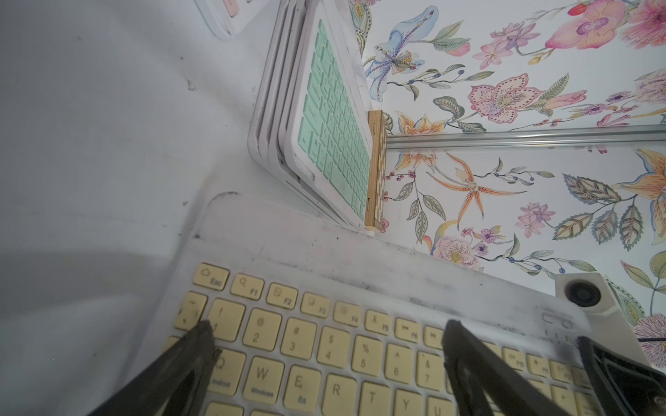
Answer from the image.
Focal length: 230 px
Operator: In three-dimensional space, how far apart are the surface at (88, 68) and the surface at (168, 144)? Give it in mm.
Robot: 32 mm
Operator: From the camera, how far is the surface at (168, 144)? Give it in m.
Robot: 0.101 m
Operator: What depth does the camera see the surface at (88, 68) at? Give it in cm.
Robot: 7.5 cm
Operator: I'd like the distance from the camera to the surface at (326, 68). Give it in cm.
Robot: 18.7 cm
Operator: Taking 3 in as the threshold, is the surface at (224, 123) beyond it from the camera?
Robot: Yes
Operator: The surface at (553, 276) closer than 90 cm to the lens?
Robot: Yes
